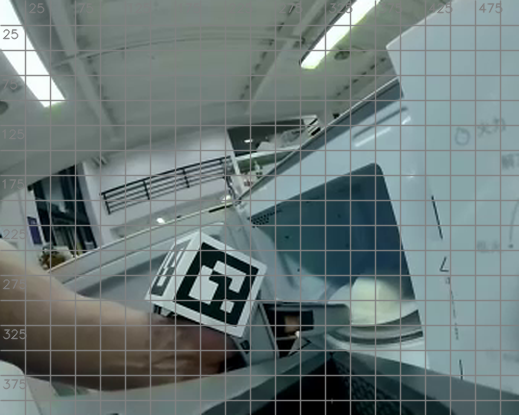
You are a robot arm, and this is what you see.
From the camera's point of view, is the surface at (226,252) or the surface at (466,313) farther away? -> The surface at (226,252), it's more distant.
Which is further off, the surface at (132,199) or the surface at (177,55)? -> The surface at (132,199) is the more distant one.
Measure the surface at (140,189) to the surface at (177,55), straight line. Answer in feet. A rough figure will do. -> Roughly 8 feet.
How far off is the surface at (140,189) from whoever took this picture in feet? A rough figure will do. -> That's 14 feet.
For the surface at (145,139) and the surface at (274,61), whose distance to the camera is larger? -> The surface at (145,139) is further.
